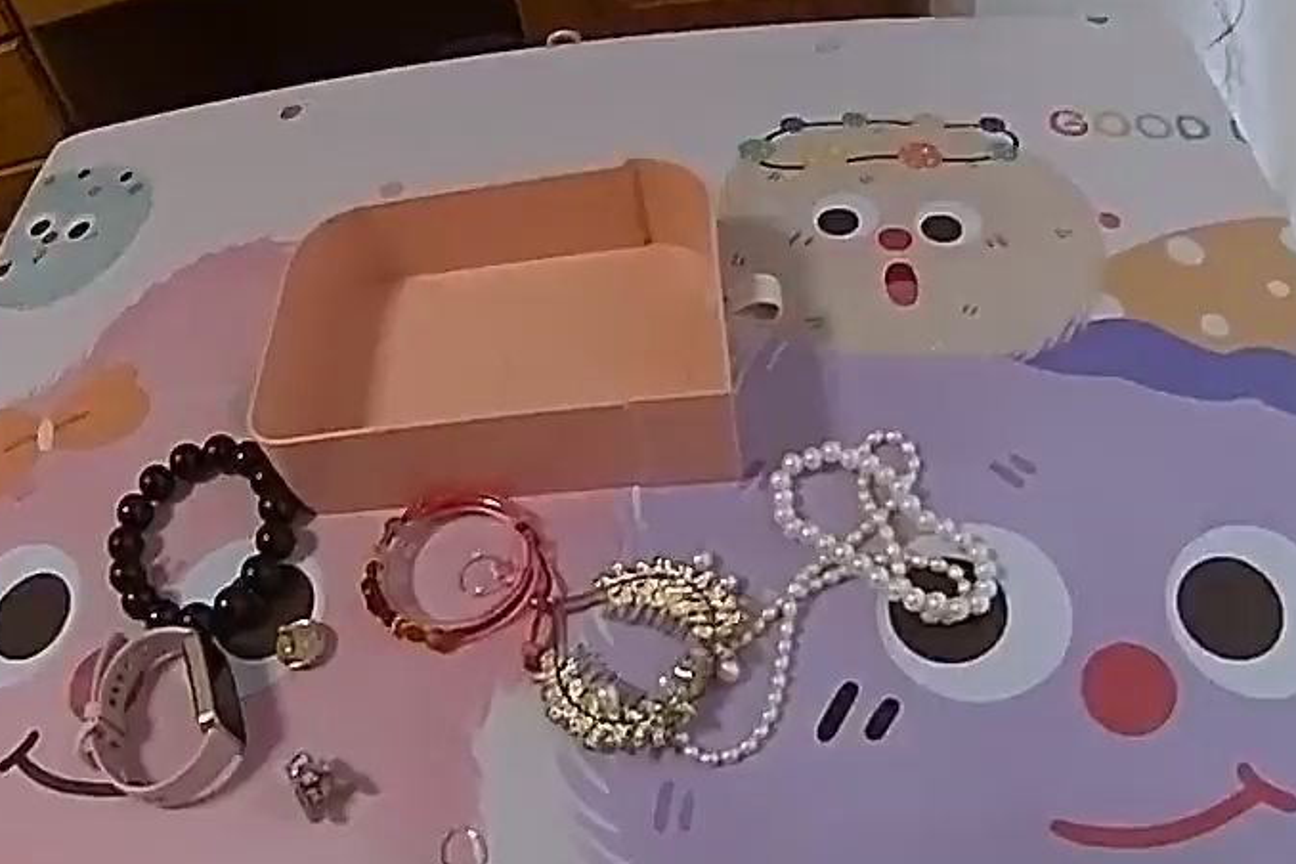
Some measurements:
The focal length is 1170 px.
Which half of the frame is the better place to drop a tool that must not touch the jewelry @ 195,461, right or left? Answer in JSON.
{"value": "right"}
Of right or left, which half of the picture lacks the jewelry @ 195,461? Answer in JSON.
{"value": "right"}
